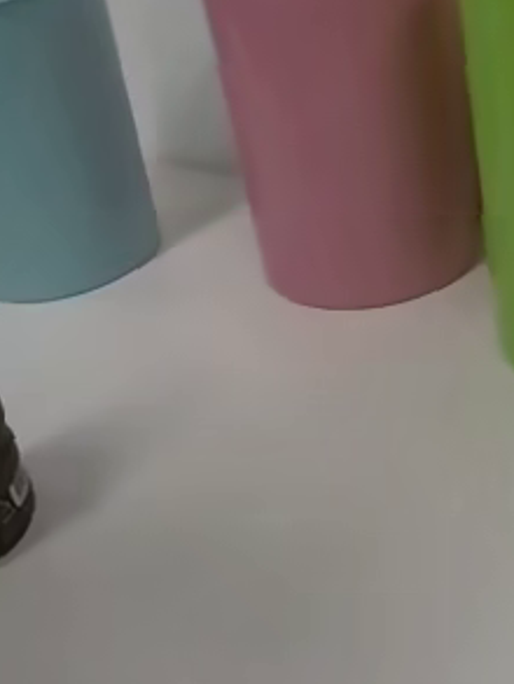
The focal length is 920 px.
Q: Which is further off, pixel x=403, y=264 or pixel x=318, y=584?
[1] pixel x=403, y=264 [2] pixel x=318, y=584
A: 1
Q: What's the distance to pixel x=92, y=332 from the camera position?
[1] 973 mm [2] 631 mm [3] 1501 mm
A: 2
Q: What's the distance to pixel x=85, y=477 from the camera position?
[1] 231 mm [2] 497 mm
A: 2
